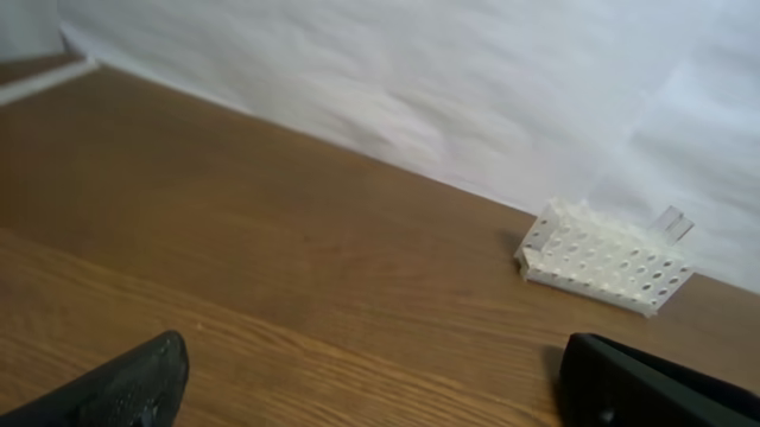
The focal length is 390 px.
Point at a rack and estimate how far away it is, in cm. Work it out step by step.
Position in the image: (606, 256)
Edges: (533, 223), (693, 273)
Span in pixels = sqrt((693 - 533)^2 + (273 - 223)^2) = 168 px
Real span ≈ 18.5 cm
Distance from the camera = focal length * real span / span in pixels = 390 * 18.5 / 168 = 42.9 cm
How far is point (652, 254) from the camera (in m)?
0.436
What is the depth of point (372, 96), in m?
0.593
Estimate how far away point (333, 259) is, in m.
0.390
